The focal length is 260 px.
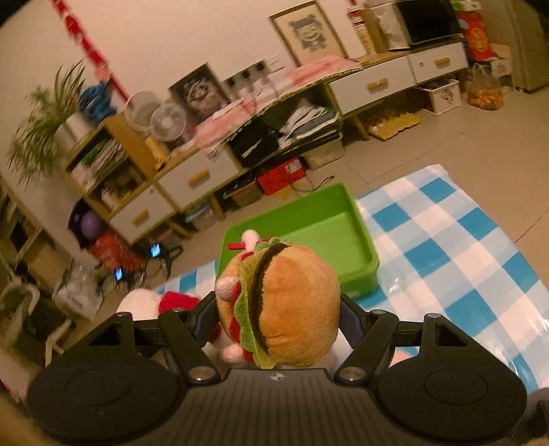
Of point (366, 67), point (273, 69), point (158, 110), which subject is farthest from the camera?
point (273, 69)

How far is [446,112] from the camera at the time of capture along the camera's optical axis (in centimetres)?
106.1

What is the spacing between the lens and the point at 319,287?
0.106 metres

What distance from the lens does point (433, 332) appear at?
0.225ft

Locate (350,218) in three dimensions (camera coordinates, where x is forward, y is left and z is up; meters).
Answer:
(0.454, -0.135, 0.037)

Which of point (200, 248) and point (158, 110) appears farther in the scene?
point (200, 248)

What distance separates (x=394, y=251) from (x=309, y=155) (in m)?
0.930

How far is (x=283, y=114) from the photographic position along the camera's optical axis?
112.9 centimetres

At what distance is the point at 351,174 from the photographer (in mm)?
1085

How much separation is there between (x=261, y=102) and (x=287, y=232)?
2.562 ft

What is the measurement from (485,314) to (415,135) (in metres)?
1.116

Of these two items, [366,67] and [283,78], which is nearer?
[366,67]

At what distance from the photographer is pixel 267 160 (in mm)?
1218

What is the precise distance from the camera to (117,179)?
1184mm

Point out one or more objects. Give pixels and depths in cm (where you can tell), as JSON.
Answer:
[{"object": "Santa plush", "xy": [161, 302]}, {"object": "checked cloth", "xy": [463, 247], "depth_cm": 29.7}, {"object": "green bin", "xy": [329, 233], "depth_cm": 45.5}, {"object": "hamburger plush", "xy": [285, 309], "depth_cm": 10.1}]

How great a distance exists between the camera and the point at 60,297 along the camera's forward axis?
4.072ft

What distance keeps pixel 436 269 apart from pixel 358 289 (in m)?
0.117

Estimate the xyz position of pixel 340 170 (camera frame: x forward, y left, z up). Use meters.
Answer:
(1.141, -0.300, 0.319)
